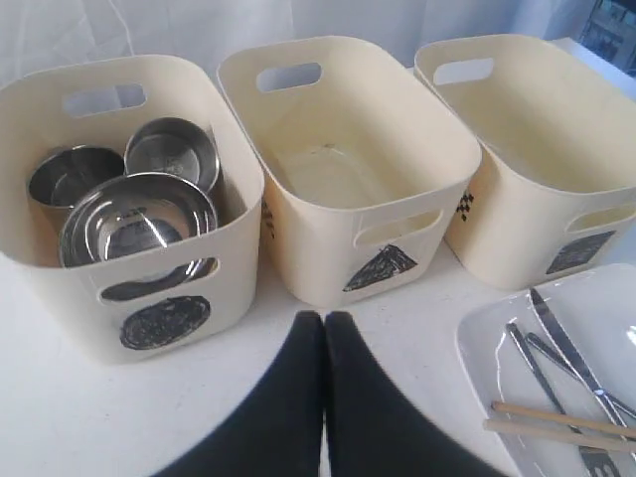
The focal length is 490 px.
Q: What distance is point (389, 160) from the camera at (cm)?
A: Estimated at 54.3 cm.
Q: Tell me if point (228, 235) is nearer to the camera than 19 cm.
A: no
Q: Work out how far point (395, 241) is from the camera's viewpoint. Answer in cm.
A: 39.8 cm or so.
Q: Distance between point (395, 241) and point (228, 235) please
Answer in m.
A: It's about 0.142 m.
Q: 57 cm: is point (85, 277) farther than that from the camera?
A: no
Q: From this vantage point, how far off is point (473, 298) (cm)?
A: 47.3 cm, roughly.
